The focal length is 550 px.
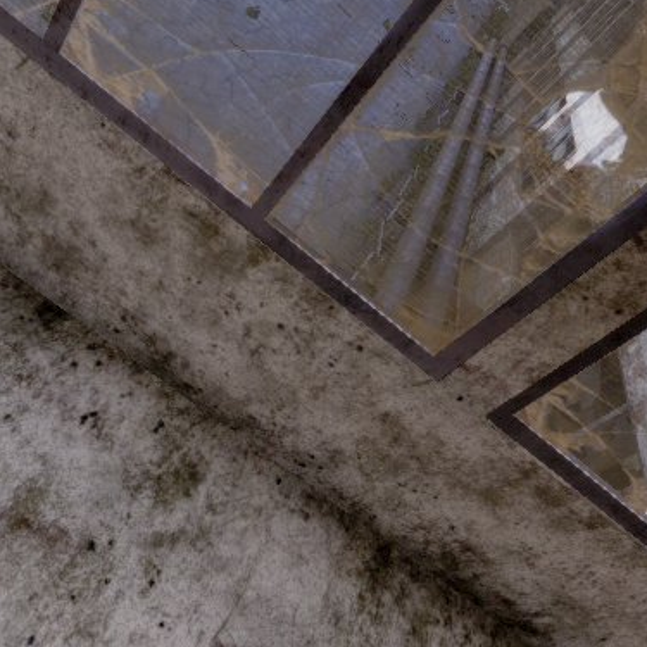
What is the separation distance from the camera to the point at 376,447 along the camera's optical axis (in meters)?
2.11

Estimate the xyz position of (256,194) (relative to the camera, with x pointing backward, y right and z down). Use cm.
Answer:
(-1104, -129, -261)

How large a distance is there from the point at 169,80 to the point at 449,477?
1155 cm

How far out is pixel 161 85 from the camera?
11218 millimetres

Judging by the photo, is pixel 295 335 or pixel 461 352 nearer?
pixel 461 352

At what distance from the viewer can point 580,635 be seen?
2406mm

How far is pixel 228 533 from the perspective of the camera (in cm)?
209

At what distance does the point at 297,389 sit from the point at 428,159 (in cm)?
1606

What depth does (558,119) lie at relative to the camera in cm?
1474

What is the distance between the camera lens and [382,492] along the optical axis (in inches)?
88.6

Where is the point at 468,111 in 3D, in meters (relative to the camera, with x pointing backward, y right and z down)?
(-18.40, 5.18, -7.61)

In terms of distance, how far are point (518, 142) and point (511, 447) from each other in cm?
1821

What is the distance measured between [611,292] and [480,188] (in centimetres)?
1675

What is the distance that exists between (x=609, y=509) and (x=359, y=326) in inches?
44.3

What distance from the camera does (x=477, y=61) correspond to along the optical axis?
29817 mm

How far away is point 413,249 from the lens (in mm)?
10758

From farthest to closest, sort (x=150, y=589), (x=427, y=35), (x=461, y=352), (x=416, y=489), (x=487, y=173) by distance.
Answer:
(x=427, y=35), (x=487, y=173), (x=416, y=489), (x=150, y=589), (x=461, y=352)

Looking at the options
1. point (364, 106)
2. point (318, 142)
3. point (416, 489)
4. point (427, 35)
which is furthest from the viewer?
point (427, 35)

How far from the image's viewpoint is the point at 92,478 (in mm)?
1952

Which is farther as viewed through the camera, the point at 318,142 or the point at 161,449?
the point at 161,449

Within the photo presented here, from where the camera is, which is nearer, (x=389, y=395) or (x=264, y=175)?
(x=389, y=395)

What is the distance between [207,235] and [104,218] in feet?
1.16

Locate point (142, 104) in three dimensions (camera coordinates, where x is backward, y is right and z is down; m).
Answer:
(-10.57, -3.37, -4.18)
